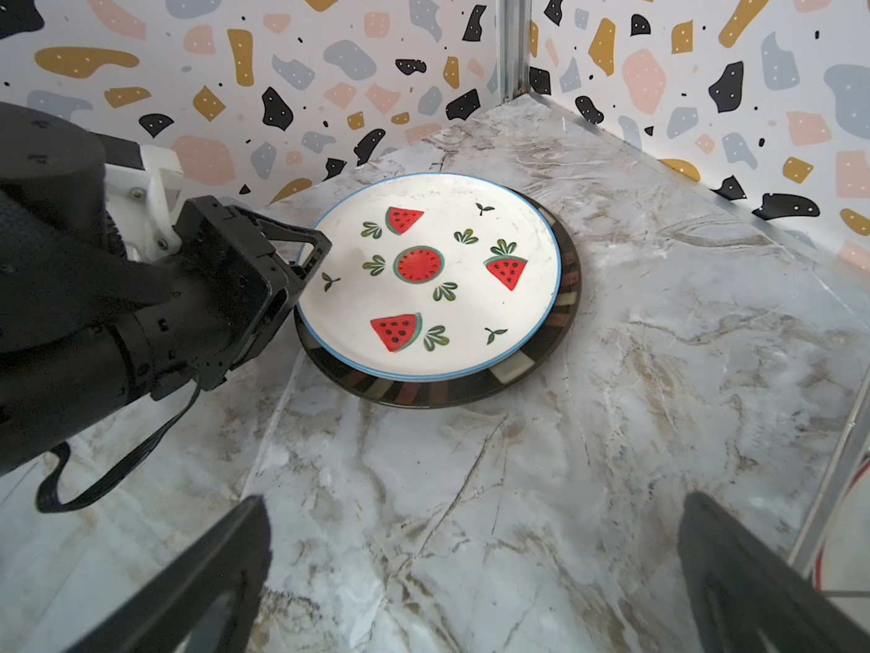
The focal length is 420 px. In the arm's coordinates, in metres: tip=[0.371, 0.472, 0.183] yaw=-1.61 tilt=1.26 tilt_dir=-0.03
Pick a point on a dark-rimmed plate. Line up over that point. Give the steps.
Dark-rimmed plate: at (456, 391)
Spot straight below the gripper: (487, 631)
Gap right in the image ~ -0.015 m
Gap up in the image ~ 0.107 m
Image right, in the arm's axes = (cos(yaw), sin(yaw)) = (cos(-1.61), sin(-1.61)) = (-0.039, -0.999)
Image up, in the arm's axes = (-sin(yaw), cos(yaw)) = (0.999, -0.039)
Move = gap right * image right + gap up * image up = -0.015 * (-0.039, -0.999) + 0.107 * (0.999, -0.039) = (0.107, 0.011) m
Target = tip + move = (0.371, 0.472) + (0.107, 0.011) = (0.478, 0.483) m
Length of the move = sqrt(0.107**2 + 0.011**2) = 0.108 m
Lined up already (within 0.02 m)? 0.108 >= 0.02, so no
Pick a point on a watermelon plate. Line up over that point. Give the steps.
Watermelon plate: at (438, 269)
Spot straight below the gripper: (487, 631)
Gap right in the image ~ -0.032 m
Gap up in the image ~ 0.213 m
Image right, in the arm's axes = (cos(yaw), sin(yaw)) = (cos(-1.61), sin(-1.61)) = (-0.039, -0.999)
Image up, in the arm's axes = (-sin(yaw), cos(yaw)) = (0.999, -0.039)
Move = gap right * image right + gap up * image up = -0.032 * (-0.039, -0.999) + 0.213 * (0.999, -0.039) = (0.214, 0.024) m
Target = tip + move = (0.371, 0.472) + (0.214, 0.024) = (0.585, 0.496) m
Length of the move = sqrt(0.214**2 + 0.024**2) = 0.215 m
Lined up already (within 0.02 m)? 0.215 >= 0.02, so no
